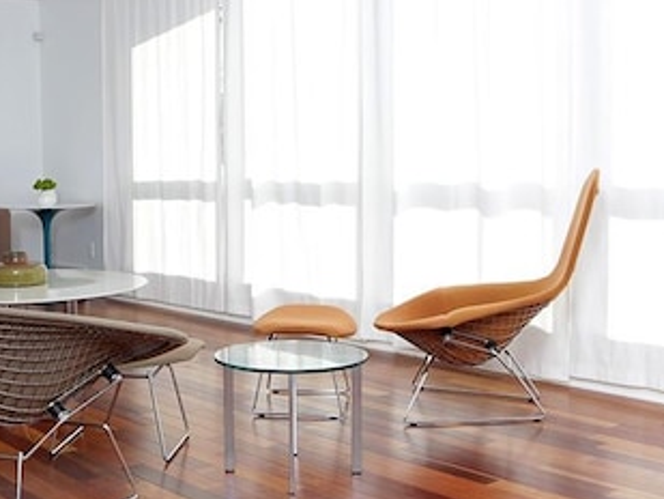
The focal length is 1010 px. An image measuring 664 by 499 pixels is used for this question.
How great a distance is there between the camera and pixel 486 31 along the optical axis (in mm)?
4939

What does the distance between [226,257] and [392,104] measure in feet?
5.67

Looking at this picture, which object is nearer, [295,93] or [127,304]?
[295,93]

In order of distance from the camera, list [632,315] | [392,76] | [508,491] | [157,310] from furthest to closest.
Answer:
[157,310], [392,76], [632,315], [508,491]

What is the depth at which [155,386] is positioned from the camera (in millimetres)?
4727

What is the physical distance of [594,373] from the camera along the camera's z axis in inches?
184

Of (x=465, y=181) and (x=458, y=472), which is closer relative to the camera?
(x=458, y=472)

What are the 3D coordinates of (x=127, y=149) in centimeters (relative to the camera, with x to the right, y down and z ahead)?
(-152, -75, 742)

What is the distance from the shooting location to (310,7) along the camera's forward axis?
5.88 meters

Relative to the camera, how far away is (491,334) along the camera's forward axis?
4137 millimetres

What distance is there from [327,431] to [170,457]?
690mm

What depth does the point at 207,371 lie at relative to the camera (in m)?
5.11

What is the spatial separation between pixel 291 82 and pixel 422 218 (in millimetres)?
1308

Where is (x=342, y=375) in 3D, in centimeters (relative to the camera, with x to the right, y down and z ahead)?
(4, 60, 490)

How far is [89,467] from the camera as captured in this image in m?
3.44

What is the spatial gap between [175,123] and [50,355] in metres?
4.35

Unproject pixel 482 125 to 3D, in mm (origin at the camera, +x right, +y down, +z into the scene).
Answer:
(714, -597, 4988)

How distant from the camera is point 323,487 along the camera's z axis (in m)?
3.32

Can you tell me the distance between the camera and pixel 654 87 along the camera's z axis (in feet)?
14.4

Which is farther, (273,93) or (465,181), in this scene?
(273,93)

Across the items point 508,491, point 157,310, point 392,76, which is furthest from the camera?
point 157,310

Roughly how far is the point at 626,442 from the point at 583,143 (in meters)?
1.37

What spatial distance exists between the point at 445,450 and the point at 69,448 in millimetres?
1369
